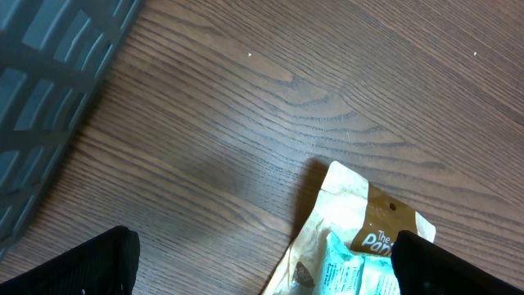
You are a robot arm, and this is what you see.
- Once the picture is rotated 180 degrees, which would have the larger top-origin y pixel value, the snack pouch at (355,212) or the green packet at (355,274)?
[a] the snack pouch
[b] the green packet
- a
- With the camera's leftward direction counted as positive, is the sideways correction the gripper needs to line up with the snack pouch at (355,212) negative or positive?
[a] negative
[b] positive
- a
